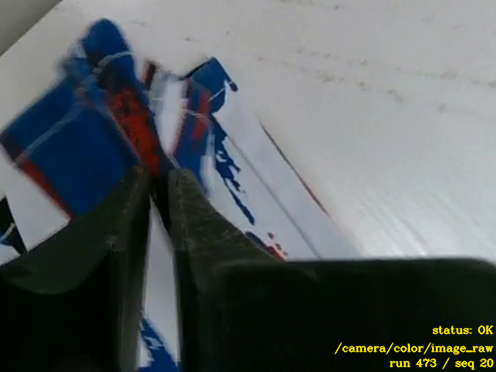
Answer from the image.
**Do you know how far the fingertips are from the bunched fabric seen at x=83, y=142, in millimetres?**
approximately 54 millimetres

